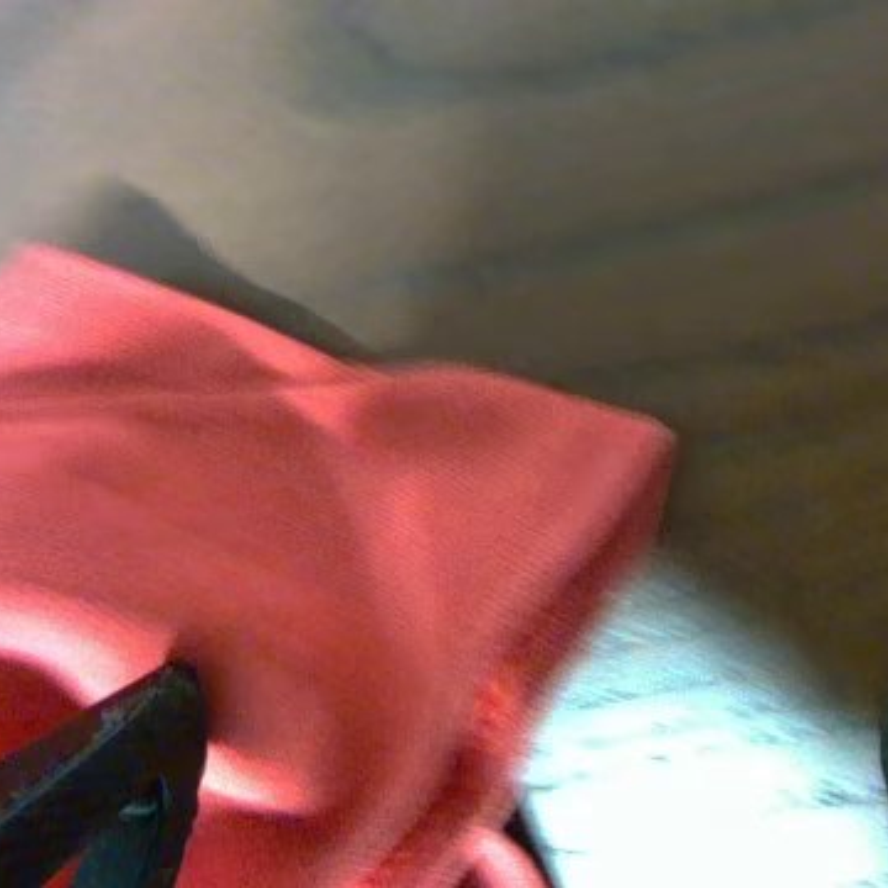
[request] How much do the fingers need to go left or right to get in line with the orange cloth located at x=127, y=489 in cm?
[reply] 5.6 centimeters to the left.
[request] How far does the TCP still need to travel forward to reach the level of the orange cloth located at x=127, y=489 in cm?
[reply] 2.2 centimeters.
[request] Gripper frame: the orange cloth located at x=127, y=489's up/down offset from the tool axis in cm?
[reply] 2.1 centimeters up.
